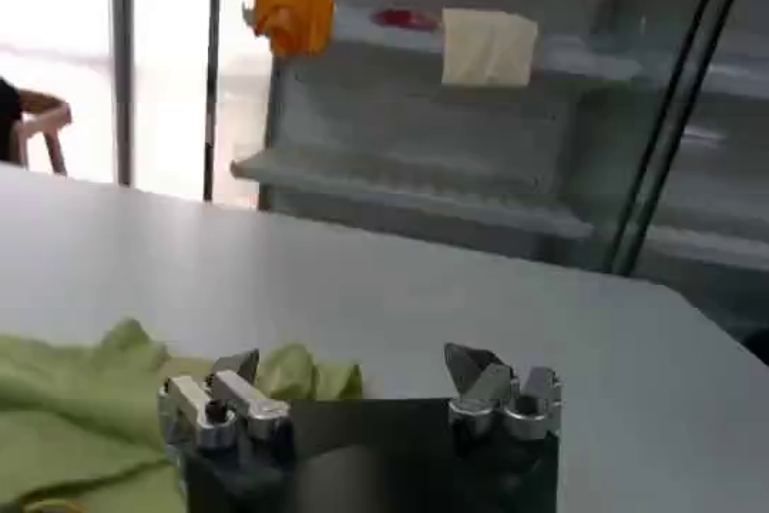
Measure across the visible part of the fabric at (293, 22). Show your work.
Physical size: about 18.1 cm
Edges: (254, 22), (331, 22)
Apparent size = 331 - 254 = 77 px
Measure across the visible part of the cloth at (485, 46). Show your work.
Physical size: about 18.7 cm
Edges: (445, 46), (533, 48)
Apparent size = sqrt((533 - 445)^2 + (48 - 46)^2) = 88 px
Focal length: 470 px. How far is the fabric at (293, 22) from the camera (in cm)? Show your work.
Distance from the camera = focal length * physical size / apparent size = 470 * 18.1 / 77 = 110.5 cm
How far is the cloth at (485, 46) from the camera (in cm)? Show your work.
Distance from the camera = focal length * physical size / apparent size = 470 * 18.7 / 88 = 99.9 cm
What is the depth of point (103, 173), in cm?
197.4
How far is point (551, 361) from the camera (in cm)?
39.6
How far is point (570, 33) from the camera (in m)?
1.319
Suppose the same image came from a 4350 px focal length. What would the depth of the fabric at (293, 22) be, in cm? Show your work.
Distance from the camera = focal length * physical size / apparent size = 4350 * 18.1 / 77 = 1022.5 cm
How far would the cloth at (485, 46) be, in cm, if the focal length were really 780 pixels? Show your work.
Distance from the camera = focal length * physical size / apparent size = 780 * 18.7 / 88 = 165.8 cm
